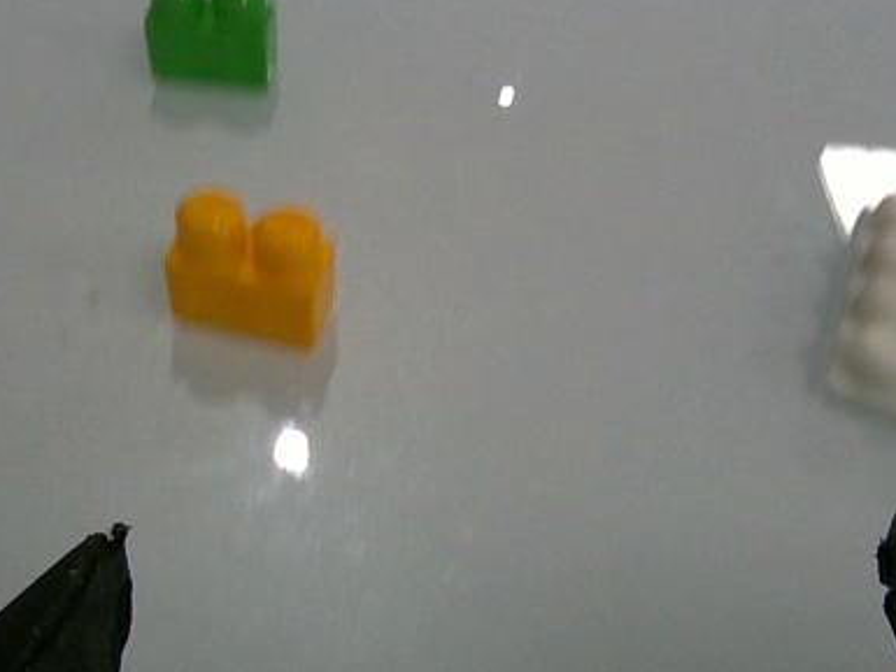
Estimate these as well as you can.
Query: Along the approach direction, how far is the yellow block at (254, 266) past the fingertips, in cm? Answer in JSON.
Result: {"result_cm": 25.6}
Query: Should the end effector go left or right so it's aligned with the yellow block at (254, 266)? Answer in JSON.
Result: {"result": "left"}
